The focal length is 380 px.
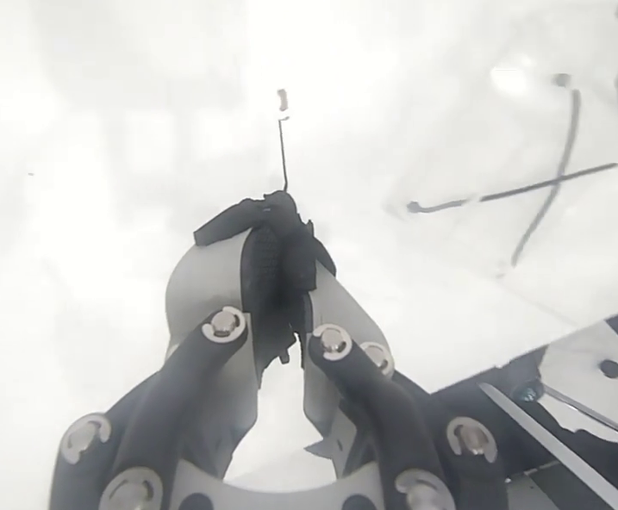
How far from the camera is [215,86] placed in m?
0.136

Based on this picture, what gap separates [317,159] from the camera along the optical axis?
0.526 ft

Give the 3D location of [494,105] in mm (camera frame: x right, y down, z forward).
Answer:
(77, -63, 166)

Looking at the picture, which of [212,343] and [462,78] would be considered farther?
[462,78]

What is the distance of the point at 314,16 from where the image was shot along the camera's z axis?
0.132m

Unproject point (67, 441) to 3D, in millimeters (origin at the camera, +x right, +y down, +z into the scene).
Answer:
(-43, 33, 67)

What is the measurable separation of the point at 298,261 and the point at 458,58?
0.110 meters

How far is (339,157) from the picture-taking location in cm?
16.2

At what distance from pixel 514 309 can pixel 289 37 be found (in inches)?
7.73

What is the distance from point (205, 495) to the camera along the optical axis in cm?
6.1

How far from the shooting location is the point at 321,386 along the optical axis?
0.272 feet

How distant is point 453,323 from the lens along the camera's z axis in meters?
0.231

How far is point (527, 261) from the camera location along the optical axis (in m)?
0.218

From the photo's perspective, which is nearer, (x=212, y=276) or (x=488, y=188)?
(x=212, y=276)

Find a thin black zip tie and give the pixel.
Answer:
(283, 153)

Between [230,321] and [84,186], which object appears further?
[84,186]

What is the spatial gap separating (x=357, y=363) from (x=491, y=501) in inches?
1.22

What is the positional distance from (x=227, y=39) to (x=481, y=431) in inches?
5.34
